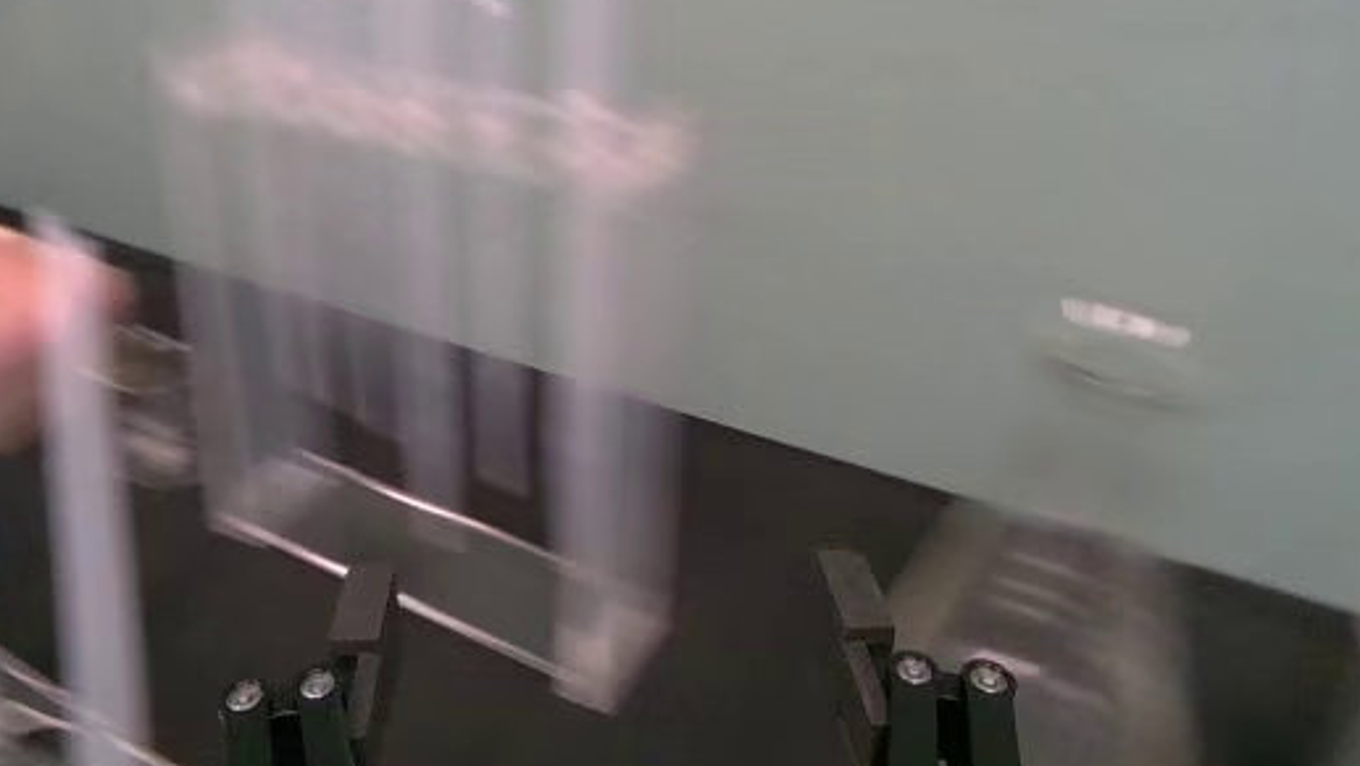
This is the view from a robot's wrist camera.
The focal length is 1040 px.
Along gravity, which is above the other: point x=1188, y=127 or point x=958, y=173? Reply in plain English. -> Of point x=1188, y=127 and point x=958, y=173, point x=1188, y=127 is higher.
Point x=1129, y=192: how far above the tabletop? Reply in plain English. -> Point x=1129, y=192 is 0.041 m above the tabletop.
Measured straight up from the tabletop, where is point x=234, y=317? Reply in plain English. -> Measured up from the tabletop, point x=234, y=317 is at 0.092 m.
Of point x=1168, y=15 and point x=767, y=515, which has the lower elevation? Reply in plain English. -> The one that's lower is point x=767, y=515.
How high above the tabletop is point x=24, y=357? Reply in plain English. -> Relative to the tabletop, the height of point x=24, y=357 is 0.028 m.
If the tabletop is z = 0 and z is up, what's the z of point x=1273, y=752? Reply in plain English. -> Relative to the tabletop, the height of point x=1273, y=752 is 0.000 m.
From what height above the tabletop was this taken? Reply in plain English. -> The lens's height over the tabletop is 0.282 m.
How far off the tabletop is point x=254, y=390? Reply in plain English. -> Point x=254, y=390 is 0.057 m above the tabletop.
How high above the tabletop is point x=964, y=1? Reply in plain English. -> Point x=964, y=1 is 0.136 m above the tabletop.
